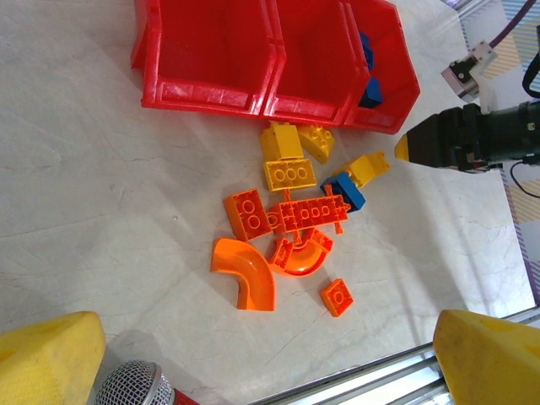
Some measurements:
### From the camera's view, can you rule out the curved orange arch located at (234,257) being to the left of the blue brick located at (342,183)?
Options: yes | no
no

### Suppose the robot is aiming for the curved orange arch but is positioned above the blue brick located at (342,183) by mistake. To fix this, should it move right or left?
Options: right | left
left

